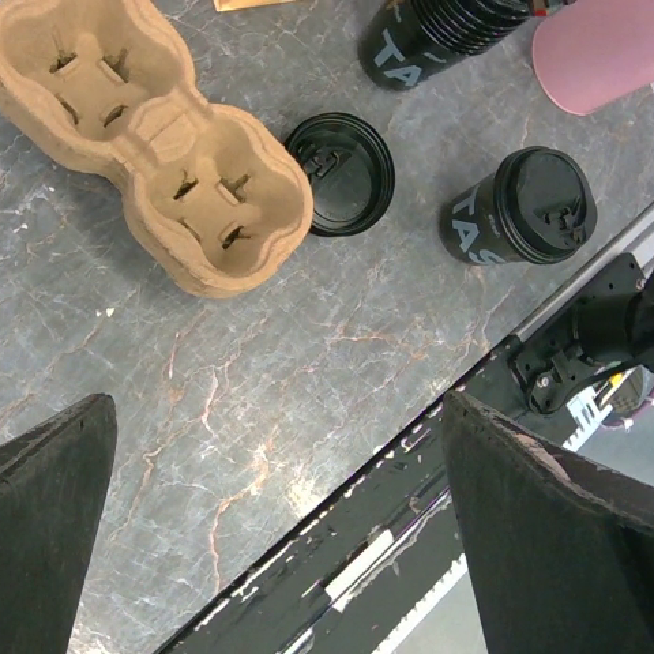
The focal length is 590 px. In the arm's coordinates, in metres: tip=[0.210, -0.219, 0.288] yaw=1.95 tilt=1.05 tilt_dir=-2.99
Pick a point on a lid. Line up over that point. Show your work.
Lid: at (335, 143)
Spot straight below the gripper: (129, 401)
Gap right in the image ≈ 0.146 m
Gap up in the image ≈ 0.196 m
Image right, in the arm's axes = (cos(yaw), sin(yaw)) = (cos(1.95), sin(1.95)) = (-0.370, 0.929)
Image up, in the arm's axes = (-sin(yaw), cos(yaw)) = (-0.929, -0.370)
Move = gap right × image right + gap up × image up = 0.146 × (-0.370, 0.929) + 0.196 × (-0.929, -0.370) = (-0.236, 0.063) m
Goal = tip + move = (0.210, -0.219) + (-0.236, 0.063) = (-0.026, -0.156) m
Length of the move = √((-0.236)² + 0.063²) = 0.244 m
Lined up before the move (within 0.02 m)? 0.244 ≥ 0.02, so no
